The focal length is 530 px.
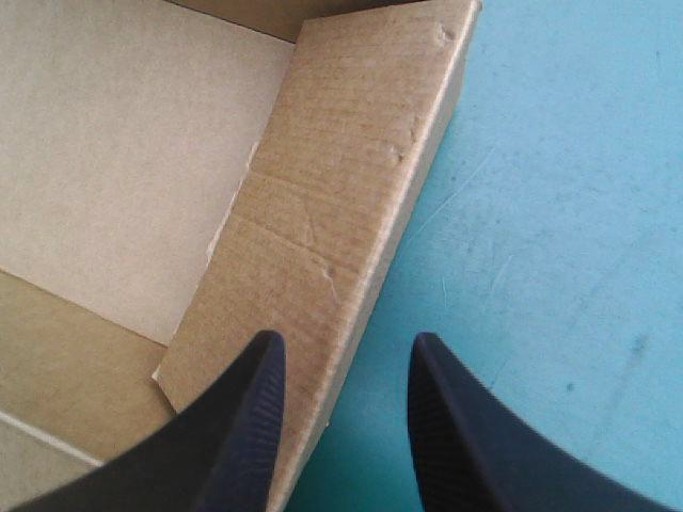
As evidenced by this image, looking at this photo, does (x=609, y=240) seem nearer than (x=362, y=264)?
No

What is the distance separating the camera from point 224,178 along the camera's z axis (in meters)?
0.279

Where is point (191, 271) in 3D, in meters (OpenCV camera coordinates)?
(-0.078, 0.021, 0.277)

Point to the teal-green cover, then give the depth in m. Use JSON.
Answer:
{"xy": [566, 213], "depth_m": 0.262}

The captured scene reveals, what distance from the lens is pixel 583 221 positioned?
261 mm

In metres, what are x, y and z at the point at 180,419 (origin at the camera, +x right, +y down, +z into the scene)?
(-0.024, 0.029, 0.081)

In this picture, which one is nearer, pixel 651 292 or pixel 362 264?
pixel 362 264

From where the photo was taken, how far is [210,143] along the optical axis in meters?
0.282

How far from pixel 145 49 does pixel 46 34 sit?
60 millimetres

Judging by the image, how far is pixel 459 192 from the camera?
26.9 cm

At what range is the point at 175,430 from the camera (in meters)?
0.078

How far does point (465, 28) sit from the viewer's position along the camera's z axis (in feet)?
0.500

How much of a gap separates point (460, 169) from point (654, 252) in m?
0.100

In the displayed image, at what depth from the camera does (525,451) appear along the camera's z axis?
0.074 meters

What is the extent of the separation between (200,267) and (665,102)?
0.247 meters

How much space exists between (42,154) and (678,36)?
33.7cm

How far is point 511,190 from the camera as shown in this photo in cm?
26.6

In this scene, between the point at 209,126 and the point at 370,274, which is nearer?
the point at 370,274
